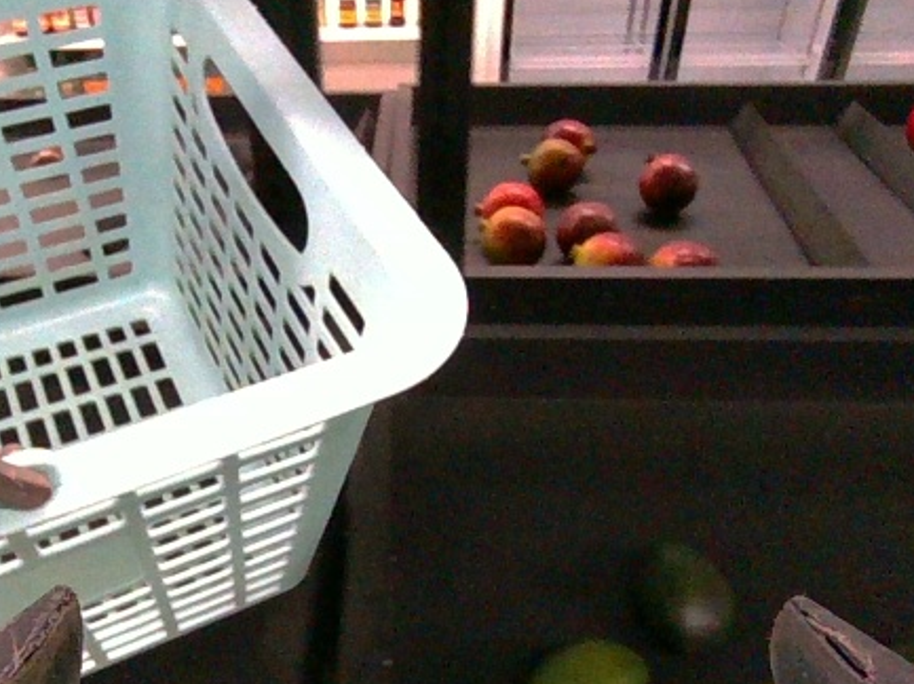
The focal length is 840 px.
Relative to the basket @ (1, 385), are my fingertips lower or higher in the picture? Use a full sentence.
In the picture, the fingertips appear lower than the basket @ (1, 385).
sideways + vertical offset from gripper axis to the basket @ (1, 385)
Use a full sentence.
Move the gripper 19.6 cm to the left and 12.8 cm down.
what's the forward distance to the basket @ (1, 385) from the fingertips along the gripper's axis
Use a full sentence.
Along the tool axis, the basket @ (1, 385) sits beyond the tool tip by 31.6 cm.
